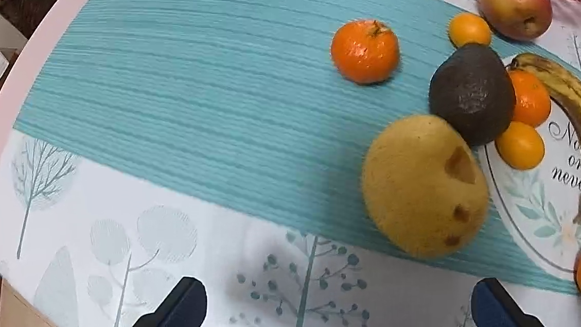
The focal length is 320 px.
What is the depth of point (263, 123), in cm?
19.6
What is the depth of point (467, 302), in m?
0.181
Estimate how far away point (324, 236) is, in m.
0.183
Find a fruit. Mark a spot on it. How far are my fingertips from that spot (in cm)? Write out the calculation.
Where the fingertips would meet: at (334, 273), depth ~ 13.1 cm
Fruit: at (424, 182), depth ~ 13.5 cm
Forward = object depth - fingertip depth = 13.5 - 13.1 = 0.4 cm
Right of the fingertips ~ 3.9 cm
Down from the fingertips ~ -3.9 cm
Total distance = sqrt(forward**2 + right**2 + down**2) = sqrt(0.4**2 + 3.9**2 + (-3.9)**2) = 5.5 cm
